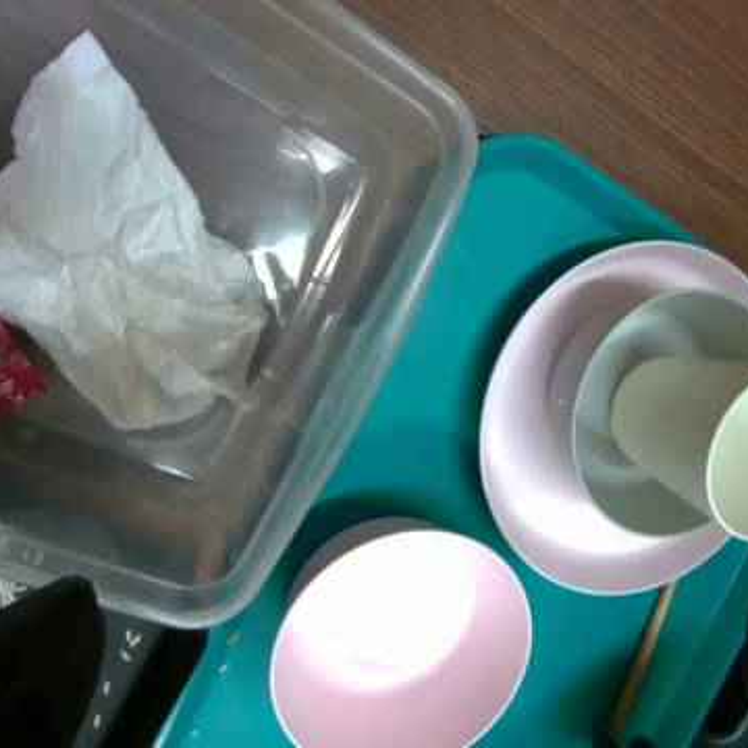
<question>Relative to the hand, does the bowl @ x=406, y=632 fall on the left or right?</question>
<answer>left</answer>
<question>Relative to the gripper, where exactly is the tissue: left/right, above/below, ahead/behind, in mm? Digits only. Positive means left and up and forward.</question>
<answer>123, 7, 164</answer>
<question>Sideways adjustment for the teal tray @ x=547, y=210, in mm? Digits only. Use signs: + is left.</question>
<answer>-59</answer>
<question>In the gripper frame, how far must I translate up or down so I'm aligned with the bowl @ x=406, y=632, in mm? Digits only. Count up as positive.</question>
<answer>-191</answer>
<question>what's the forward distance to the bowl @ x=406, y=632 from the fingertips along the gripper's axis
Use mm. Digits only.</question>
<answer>175</answer>
